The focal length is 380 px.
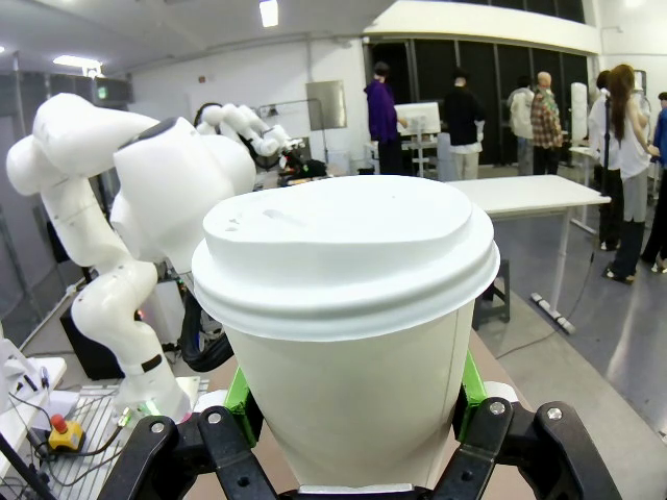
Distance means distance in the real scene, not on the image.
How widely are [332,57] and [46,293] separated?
5399mm

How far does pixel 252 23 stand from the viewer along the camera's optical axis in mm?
4316

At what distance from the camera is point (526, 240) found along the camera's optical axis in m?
3.485

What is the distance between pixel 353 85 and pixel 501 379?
6135 mm

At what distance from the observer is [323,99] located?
5.919 m

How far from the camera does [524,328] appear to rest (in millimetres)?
2206

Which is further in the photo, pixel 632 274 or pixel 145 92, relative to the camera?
pixel 145 92

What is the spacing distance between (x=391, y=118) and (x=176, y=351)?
324.9cm

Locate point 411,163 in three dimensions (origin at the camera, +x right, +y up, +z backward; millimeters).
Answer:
(1078, 1332, -5088)

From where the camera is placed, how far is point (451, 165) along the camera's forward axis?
4451 mm

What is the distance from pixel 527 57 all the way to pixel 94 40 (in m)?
7.224

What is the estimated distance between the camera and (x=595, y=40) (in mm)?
5423

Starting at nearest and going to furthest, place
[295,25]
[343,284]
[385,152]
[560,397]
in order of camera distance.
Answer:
[343,284]
[560,397]
[385,152]
[295,25]

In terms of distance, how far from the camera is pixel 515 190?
1.903m

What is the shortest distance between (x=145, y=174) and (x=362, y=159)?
236.36 inches

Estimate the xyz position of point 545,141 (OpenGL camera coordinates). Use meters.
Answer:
(2.478, 1.378, -3.814)

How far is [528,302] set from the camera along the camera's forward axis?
2.472 m

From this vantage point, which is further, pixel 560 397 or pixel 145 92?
pixel 145 92

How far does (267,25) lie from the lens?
14.790 ft

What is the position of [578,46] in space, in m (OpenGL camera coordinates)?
(4.824, 4.182, -5.487)

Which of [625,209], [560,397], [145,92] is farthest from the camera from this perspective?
[145,92]

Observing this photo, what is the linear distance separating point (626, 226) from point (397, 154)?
2590 mm

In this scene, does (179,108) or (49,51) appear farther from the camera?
(179,108)
